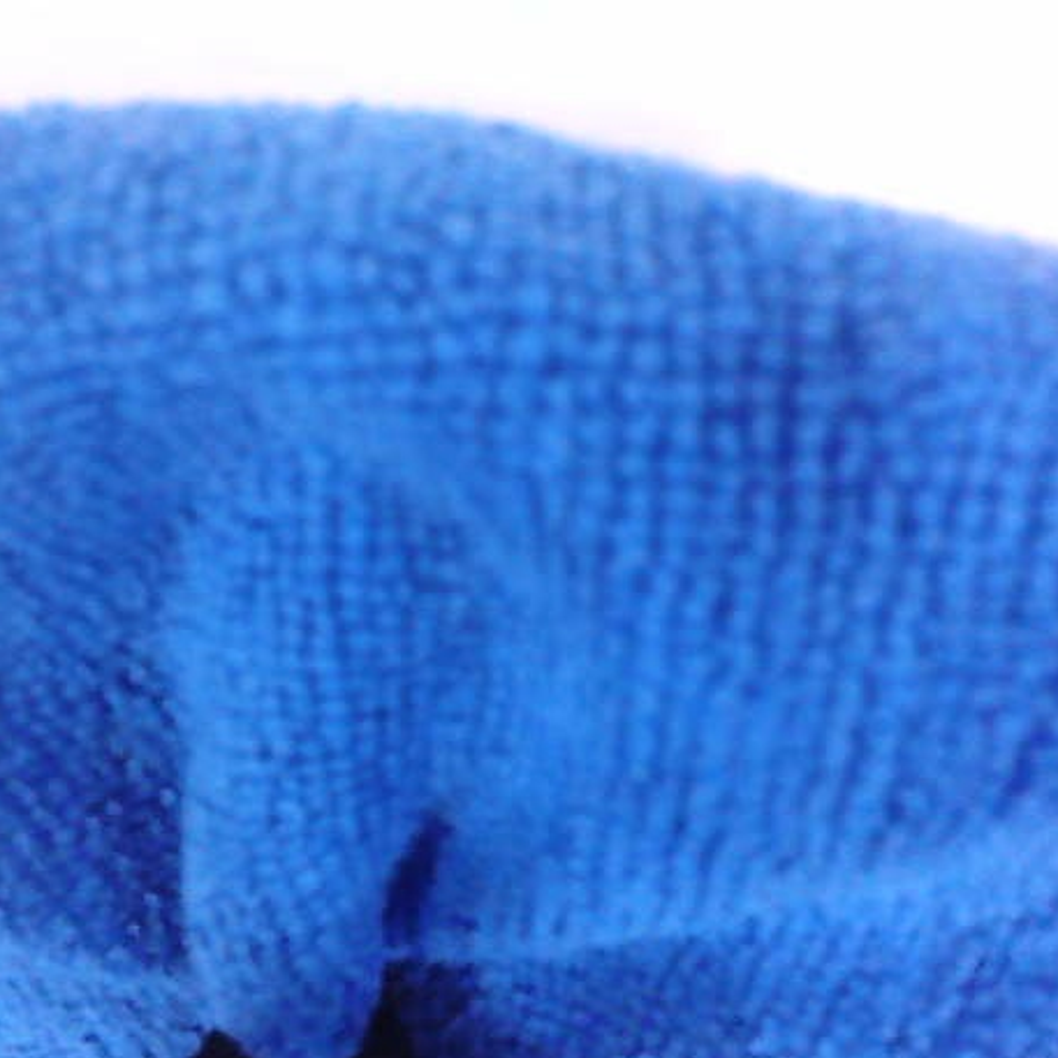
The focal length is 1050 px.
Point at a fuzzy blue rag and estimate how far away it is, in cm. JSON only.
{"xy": [278, 568], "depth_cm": 7.3}
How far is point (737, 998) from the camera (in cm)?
8.7
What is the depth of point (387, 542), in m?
0.074
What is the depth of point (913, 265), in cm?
6.5
